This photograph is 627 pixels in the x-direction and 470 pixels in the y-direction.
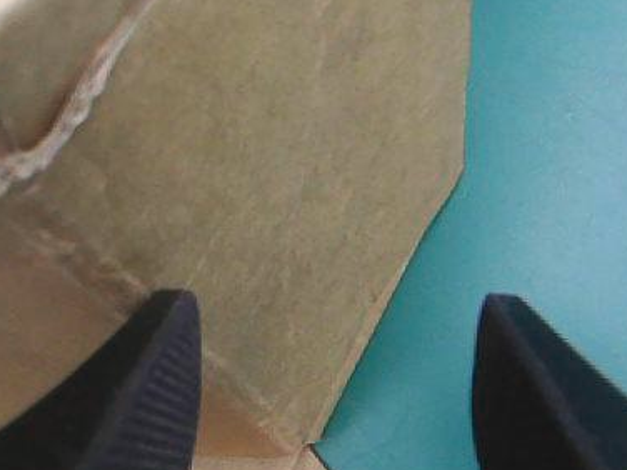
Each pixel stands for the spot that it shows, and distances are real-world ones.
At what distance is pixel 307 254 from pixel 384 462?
109mm

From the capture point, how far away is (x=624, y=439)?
0.276 feet

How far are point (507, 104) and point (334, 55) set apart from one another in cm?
14.5

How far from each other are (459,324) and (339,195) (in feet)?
0.332

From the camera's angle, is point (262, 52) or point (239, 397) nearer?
point (262, 52)

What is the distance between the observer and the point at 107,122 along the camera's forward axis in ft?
0.311

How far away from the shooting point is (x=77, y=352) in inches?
5.74

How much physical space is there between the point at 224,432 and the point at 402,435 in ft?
0.212

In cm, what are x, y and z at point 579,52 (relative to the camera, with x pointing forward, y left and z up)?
(26.8, -8.8, 6.0)

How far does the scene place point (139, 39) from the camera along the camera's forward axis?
92mm

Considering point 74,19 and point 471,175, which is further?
point 471,175

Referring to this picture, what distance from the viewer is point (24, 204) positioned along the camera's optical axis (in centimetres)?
9.1

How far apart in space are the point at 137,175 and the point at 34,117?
0.023 meters

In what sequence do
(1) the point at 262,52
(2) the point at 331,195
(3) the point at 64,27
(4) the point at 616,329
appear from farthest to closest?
(4) the point at 616,329 → (2) the point at 331,195 → (1) the point at 262,52 → (3) the point at 64,27

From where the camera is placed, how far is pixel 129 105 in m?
0.097

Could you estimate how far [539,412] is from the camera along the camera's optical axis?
0.307 ft

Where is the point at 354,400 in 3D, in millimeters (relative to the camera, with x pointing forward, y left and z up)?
(266, -13, -51)

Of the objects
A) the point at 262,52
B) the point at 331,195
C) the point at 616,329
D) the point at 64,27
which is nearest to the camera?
the point at 64,27

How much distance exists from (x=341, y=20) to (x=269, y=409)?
0.347ft

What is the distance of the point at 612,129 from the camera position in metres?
0.261

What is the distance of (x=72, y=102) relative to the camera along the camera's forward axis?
88 millimetres

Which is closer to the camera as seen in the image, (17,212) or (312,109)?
(17,212)

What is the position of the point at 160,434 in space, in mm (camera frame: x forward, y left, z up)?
(103, 18, -24)
